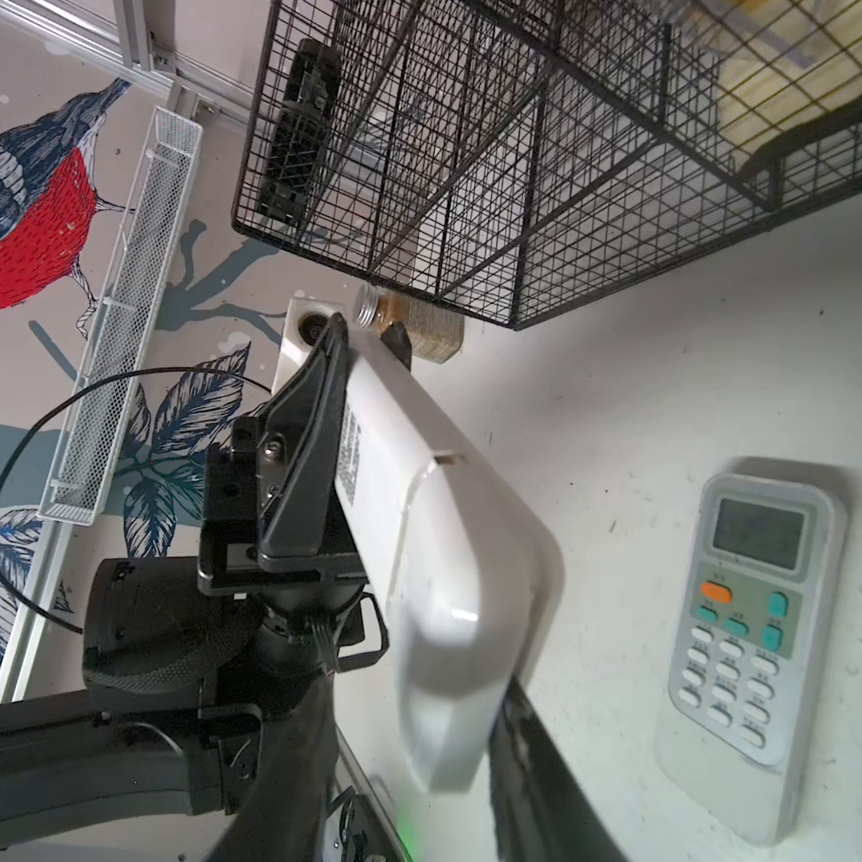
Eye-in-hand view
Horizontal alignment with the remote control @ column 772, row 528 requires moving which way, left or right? Right.
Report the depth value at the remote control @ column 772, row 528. 0.205 metres.
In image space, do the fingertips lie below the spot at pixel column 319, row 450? Yes.
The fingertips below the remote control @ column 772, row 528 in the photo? Yes.
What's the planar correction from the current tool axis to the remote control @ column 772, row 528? 0.155 metres right and 0.042 metres down.
